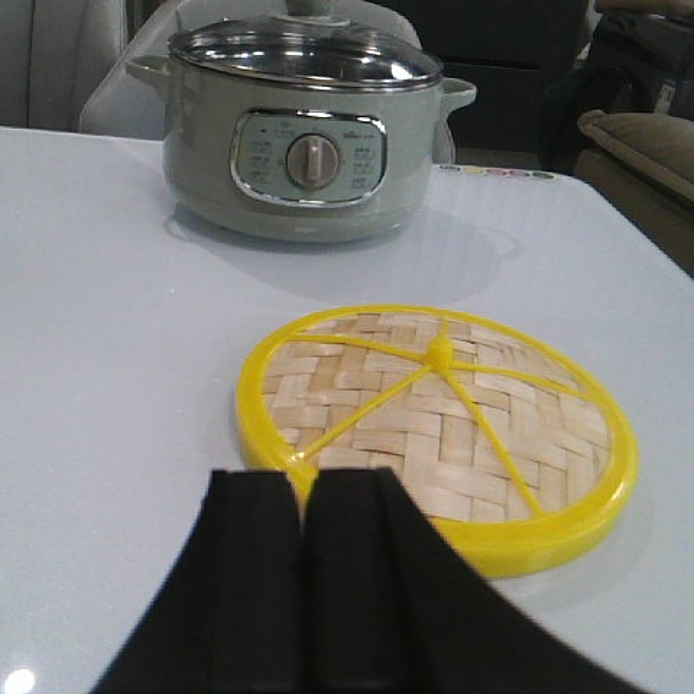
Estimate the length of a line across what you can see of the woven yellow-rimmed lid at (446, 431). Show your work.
Actual size ≈ 21.2 cm
Opposite edges: (252, 354), (625, 502)
Size in pixels = √((625 − 252)² + (502 − 354)²) = 401 px
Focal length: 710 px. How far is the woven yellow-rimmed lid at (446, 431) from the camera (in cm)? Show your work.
Distance = focal length × actual size / size in pixels = 710 × 21.2 / 401 = 37.5 cm
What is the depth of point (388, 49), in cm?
62.6
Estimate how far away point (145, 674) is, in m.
0.069
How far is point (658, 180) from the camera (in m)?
1.355
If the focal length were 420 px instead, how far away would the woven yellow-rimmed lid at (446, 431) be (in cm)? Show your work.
Distance = focal length × actual size / size in pixels = 420 × 21.2 / 401 = 22.2 cm
